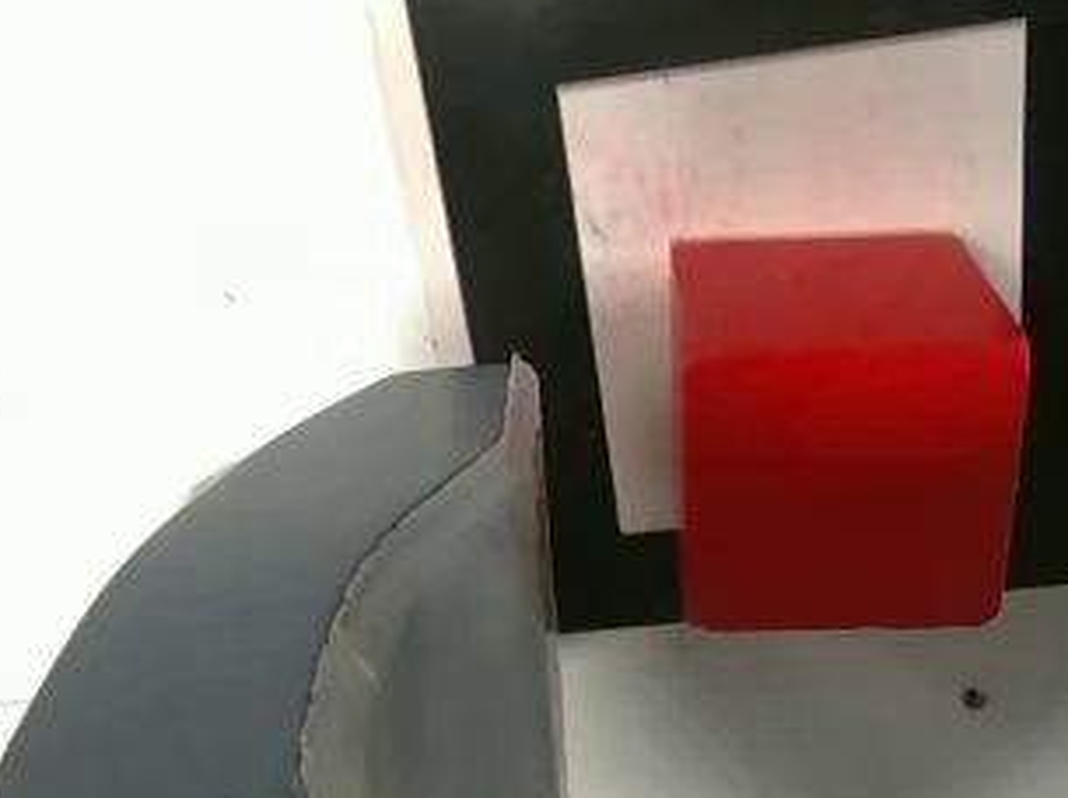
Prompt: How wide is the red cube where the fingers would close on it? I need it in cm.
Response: 4.0 centimeters

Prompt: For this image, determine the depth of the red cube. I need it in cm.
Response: 15.9 centimeters

